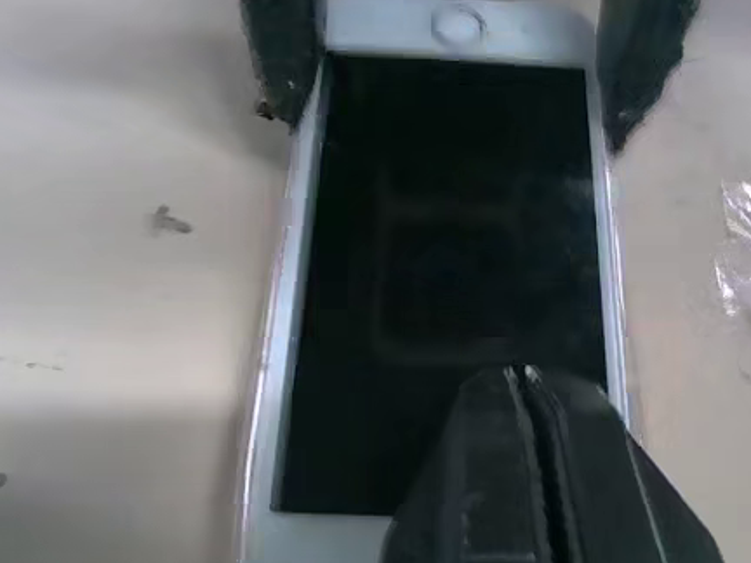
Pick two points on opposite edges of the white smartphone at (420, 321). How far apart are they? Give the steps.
Real span ≈ 5.7 cm
Opposite edges: (270, 301), (623, 349)
Span in pixels = √((623 - 270)² + (349 - 301)²) = 356 px
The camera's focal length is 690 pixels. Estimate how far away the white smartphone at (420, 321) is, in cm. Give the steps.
Depth = focal length × real span / span in pixels = 690 × 5.7 / 356 = 11.0 cm
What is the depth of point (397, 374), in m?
0.105
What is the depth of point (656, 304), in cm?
12.3
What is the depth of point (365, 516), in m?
0.094
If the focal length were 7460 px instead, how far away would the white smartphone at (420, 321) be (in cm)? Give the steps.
Depth = focal length × real span / span in pixels = 7460 × 5.7 / 356 = 119.4 cm
